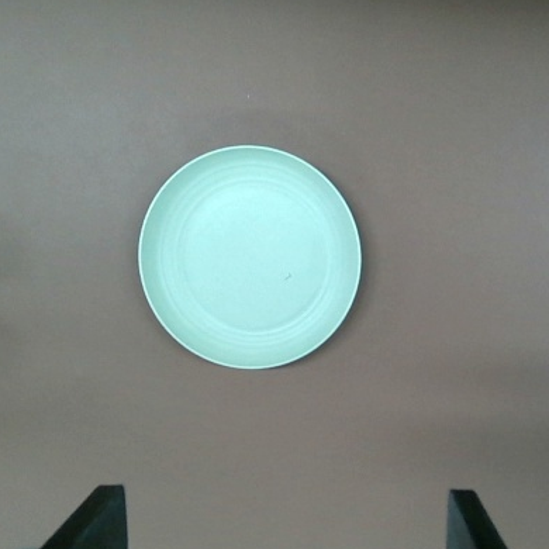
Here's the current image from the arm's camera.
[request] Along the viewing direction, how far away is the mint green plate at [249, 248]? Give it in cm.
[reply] It's 57.4 cm away.
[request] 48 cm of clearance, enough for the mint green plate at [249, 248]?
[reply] Yep.
